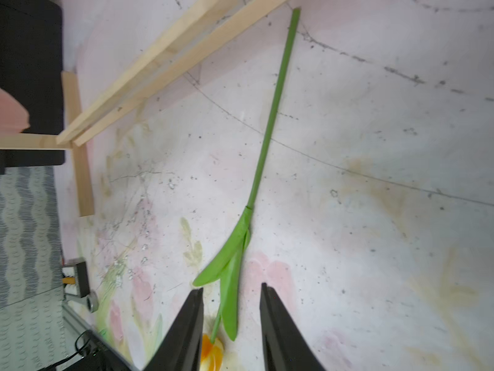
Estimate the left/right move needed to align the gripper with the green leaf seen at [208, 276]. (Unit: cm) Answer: 2.3 cm left
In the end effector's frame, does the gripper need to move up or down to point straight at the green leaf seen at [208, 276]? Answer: down
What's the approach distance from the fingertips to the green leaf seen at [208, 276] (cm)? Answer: ~9.0 cm
